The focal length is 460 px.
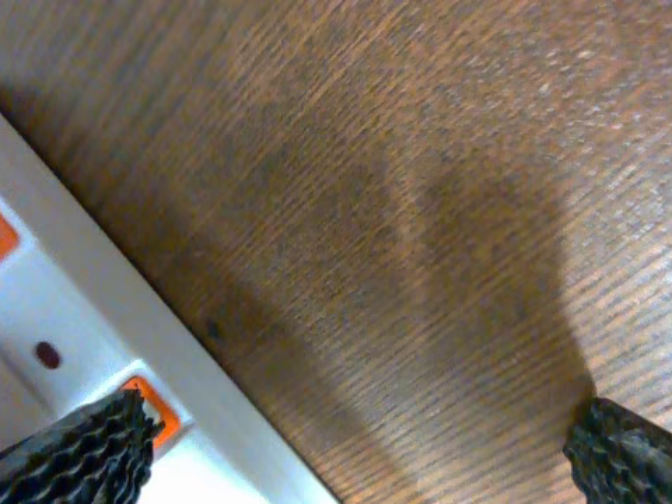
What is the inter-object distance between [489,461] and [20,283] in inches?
4.47

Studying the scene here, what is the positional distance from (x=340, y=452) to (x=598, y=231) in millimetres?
81

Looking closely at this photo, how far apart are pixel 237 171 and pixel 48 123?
55mm

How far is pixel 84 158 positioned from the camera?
12.0cm

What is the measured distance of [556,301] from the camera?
0.295 feet

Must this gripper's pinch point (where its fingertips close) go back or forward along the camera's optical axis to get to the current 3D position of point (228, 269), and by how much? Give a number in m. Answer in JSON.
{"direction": "forward", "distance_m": 0.019}

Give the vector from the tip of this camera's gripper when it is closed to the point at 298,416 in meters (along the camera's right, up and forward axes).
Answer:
(-0.016, -0.008, 0.023)

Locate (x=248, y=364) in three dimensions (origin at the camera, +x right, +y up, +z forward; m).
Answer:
(-0.022, -0.029, 0.119)

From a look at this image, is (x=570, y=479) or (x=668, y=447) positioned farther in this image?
(x=570, y=479)

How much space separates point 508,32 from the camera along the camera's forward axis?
8.2cm

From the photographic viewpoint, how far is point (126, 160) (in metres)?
0.116

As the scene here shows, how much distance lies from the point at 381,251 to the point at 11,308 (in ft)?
0.271

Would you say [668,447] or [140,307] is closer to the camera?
[668,447]

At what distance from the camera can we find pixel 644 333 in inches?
3.37

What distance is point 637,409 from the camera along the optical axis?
8.9 centimetres

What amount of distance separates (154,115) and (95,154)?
0.069ft

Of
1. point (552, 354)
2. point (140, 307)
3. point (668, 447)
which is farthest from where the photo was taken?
point (140, 307)

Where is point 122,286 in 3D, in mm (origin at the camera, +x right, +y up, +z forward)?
(-52, -8, 114)

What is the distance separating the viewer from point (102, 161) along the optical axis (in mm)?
119

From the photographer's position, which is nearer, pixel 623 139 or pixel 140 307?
pixel 623 139

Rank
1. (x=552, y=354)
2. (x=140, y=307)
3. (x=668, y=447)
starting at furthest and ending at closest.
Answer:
(x=140, y=307)
(x=552, y=354)
(x=668, y=447)

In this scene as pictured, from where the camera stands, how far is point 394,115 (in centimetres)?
9.2

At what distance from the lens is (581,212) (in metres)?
0.085

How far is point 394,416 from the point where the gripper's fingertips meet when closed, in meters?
0.017

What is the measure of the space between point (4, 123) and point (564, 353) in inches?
5.70

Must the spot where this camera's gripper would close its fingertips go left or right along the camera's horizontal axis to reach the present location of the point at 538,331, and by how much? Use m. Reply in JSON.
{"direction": "right", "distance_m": 0.036}

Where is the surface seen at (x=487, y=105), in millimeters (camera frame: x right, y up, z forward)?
(30, 28, 86)
